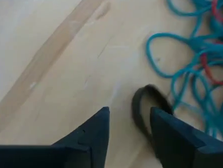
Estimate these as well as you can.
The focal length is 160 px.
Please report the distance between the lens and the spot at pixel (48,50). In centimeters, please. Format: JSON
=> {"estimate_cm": 12.4}
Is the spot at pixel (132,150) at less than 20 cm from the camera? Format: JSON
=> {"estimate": true}
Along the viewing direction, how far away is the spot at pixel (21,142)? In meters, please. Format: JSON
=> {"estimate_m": 0.116}
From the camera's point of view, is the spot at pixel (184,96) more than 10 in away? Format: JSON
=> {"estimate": false}
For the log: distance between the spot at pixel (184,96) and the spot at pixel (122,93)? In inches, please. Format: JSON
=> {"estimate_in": 2.0}
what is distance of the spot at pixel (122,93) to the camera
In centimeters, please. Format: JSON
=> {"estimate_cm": 12.5}
